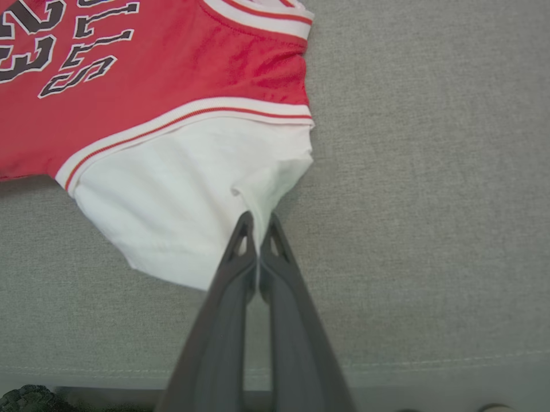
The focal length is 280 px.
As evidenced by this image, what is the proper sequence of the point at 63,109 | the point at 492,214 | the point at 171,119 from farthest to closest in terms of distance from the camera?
the point at 63,109 > the point at 492,214 > the point at 171,119

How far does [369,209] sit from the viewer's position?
0.181 m

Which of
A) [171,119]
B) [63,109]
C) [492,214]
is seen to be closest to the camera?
[171,119]

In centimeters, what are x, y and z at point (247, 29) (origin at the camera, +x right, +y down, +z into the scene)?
(-1.9, -12.0, 18.6)

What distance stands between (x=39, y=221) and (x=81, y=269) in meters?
0.053

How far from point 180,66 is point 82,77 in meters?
0.085

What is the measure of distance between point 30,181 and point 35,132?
0.128 feet

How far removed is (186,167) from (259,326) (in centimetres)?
10.8

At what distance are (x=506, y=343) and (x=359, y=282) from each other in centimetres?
9.2

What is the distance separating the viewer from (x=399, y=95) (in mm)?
190

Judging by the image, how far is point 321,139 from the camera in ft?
0.617

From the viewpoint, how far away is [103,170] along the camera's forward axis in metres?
0.139

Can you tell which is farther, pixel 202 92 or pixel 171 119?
pixel 202 92

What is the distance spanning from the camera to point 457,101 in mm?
187

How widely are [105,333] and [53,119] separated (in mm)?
160

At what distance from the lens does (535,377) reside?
0.556 ft

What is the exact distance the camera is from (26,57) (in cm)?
22.3

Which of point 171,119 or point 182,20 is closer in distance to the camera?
point 171,119

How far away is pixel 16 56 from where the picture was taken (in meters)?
0.225

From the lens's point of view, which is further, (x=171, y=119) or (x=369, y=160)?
(x=369, y=160)

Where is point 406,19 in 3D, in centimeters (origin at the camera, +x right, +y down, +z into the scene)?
(9.5, -13.5, 20.1)

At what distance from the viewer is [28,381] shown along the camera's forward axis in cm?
18.8

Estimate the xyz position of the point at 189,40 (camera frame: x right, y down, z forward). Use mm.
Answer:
(-60, -116, 191)
